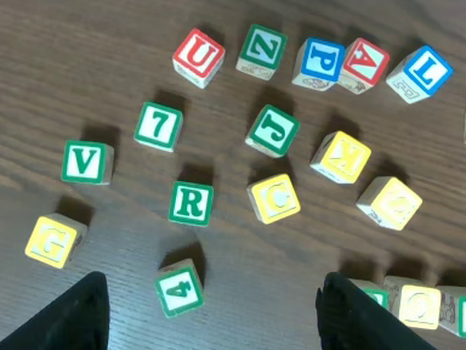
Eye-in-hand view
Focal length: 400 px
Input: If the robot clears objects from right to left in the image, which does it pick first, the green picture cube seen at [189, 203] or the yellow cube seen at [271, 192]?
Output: the yellow cube
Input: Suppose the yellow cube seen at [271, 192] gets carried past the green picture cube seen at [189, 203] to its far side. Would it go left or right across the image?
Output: left
